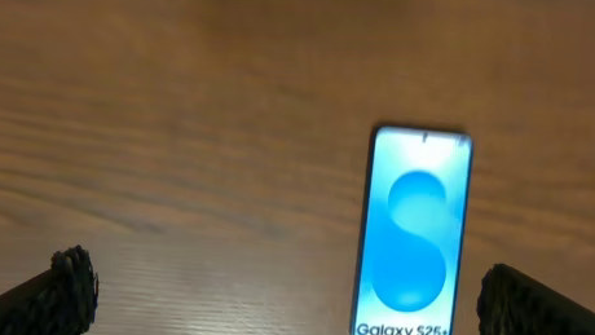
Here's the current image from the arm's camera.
Query: Find the depth of pixel x=298, y=8. Measure in inches. Just the number.
Result: 11.2
Query: How far is pixel x=518, y=136 from where the picture was taken, in inches? Just the number.
Result: 12.7
Query: Between pixel x=98, y=92 and pixel x=289, y=51, what's the distance, in inches? Just the number.
Result: 5.1
Query: Pixel x=364, y=48 — depth, in inches? Just the number.
Result: 11.6
Query: What's the camera's distance to pixel x=292, y=307, in inches? Just the number.
Result: 12.0
Query: Give me the depth of pixel x=155, y=311. Measure in inches. Just the number.
Result: 11.4
Query: From the camera, how far is pixel x=289, y=51, in inches? Just the number.
Result: 11.3
